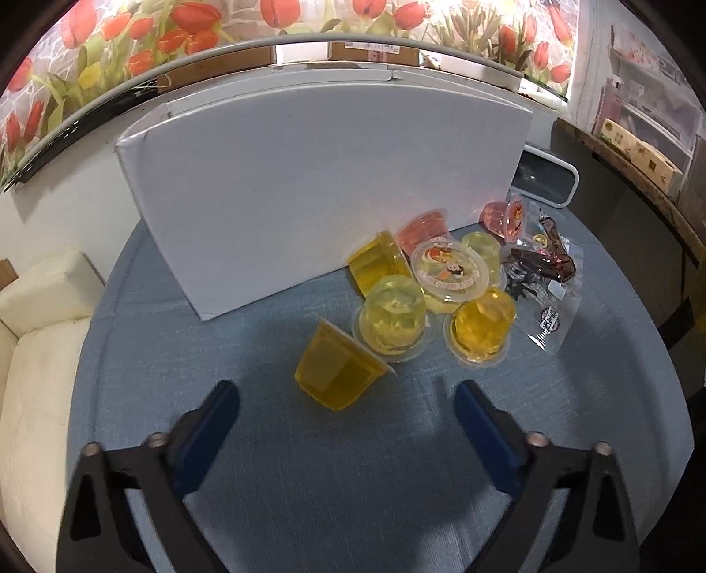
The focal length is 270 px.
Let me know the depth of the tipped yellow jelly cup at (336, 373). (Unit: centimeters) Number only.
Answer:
11.2
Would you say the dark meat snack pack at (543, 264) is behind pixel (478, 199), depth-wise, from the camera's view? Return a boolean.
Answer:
false
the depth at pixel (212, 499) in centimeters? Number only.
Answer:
9.4
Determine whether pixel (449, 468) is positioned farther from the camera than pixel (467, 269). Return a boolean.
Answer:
false
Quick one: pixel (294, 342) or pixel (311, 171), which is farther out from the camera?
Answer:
pixel (294, 342)
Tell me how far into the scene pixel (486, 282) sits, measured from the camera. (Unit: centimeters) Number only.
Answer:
14.0
